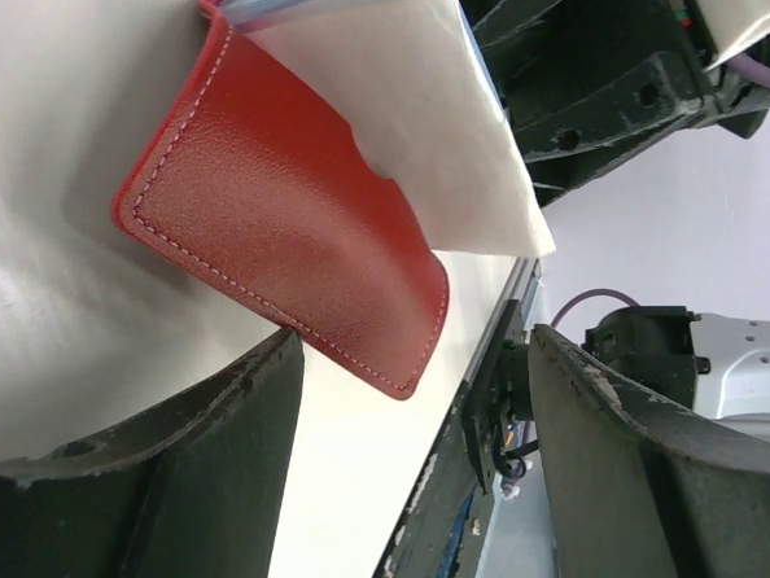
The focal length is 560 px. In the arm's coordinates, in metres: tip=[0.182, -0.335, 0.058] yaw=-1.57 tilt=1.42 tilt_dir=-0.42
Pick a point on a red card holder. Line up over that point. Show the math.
Red card holder: at (253, 198)
Going straight down, the gripper lands at: (351, 341)
Error right in the picture ≈ -0.039 m
Error up in the picture ≈ 0.030 m
Picture right, in the arm's axes = (cos(yaw), sin(yaw)) = (cos(-1.57), sin(-1.57)) = (0.001, -1.000)
Picture up, in the arm's axes = (-sin(yaw), cos(yaw)) = (1.000, 0.001)
Move = error right × picture right + error up × picture up = -0.039 × (0.001, -1.000) + 0.030 × (1.000, 0.001) = (0.030, 0.039) m
Goal = tip + move = (0.182, -0.335) + (0.030, 0.039) = (0.212, -0.296) m
Distance to move = √(0.030² + 0.039²) = 0.049 m
Already lined up (within 0.02 m)? 0.049 ≥ 0.02, so no
